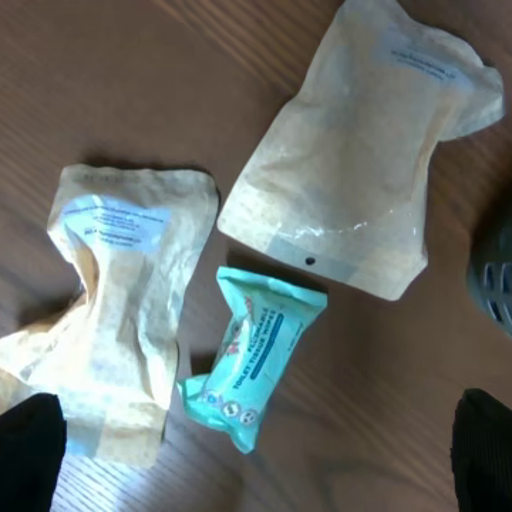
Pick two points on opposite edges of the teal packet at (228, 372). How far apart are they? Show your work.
Real size ≈ 11.9 cm
Edges: (202, 424), (276, 279)
Apparent size = √((276 - 202)² + (424 - 279)²) = 163 px
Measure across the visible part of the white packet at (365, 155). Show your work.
Real size ≈ 20.4 cm
Edges: (307, 269), (430, 28)
Apparent size = √((430 - 307)² + (269 - 28)²) = 271 px
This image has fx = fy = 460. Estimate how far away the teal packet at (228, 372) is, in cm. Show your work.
Depth = focal length × real size / apparent size = 460 × 11.9 / 163 = 33.6 cm
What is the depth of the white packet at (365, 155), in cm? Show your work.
Depth = focal length × real size / apparent size = 460 × 20.4 / 271 = 34.6 cm
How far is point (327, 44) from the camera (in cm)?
34.6
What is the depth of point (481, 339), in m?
0.377
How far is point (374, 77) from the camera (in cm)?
32.5
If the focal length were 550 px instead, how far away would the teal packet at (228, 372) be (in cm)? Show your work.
Depth = focal length × real size / apparent size = 550 × 11.9 / 163 = 40.2 cm
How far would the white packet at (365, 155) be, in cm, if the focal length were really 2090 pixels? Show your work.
Depth = focal length × real size / apparent size = 2090 × 20.4 / 271 = 157.3 cm
